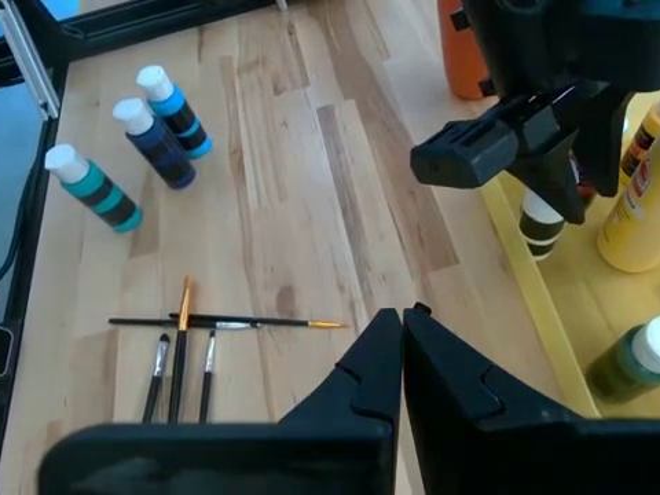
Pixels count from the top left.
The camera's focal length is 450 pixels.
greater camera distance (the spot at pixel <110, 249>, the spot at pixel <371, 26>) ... the spot at pixel <371, 26>
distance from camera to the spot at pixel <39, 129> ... 632 mm
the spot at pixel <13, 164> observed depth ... 597 mm
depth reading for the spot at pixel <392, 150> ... 448 mm
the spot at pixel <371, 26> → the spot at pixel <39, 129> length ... 469 mm
